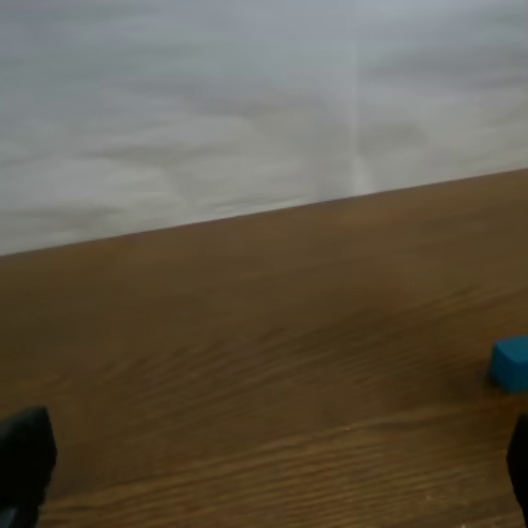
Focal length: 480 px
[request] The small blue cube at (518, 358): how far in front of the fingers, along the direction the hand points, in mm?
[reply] That'd be 204 mm.
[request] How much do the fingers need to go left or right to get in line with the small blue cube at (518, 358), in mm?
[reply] Estimate: 155 mm right.
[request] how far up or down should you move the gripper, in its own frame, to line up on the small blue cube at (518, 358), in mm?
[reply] You'd move 130 mm down.
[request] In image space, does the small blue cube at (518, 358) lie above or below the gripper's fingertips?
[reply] The small blue cube at (518, 358) appears above the gripper's fingertips in the camera image.
